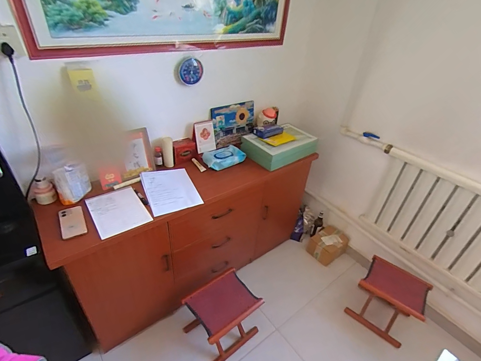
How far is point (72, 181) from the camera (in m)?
1.01
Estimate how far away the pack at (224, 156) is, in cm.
138.9
